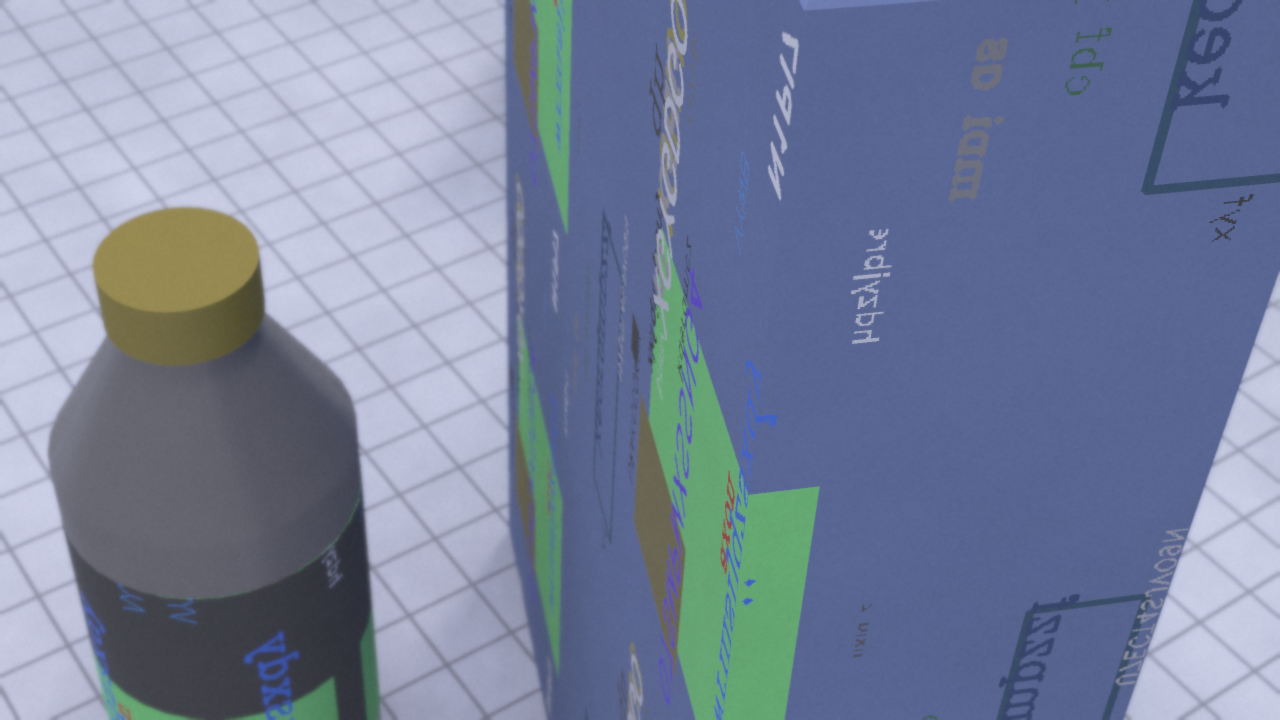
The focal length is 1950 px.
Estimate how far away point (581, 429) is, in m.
0.353
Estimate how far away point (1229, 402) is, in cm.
22.8
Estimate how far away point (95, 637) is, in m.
0.402
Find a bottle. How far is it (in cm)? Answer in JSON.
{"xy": [213, 491], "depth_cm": 36.4}
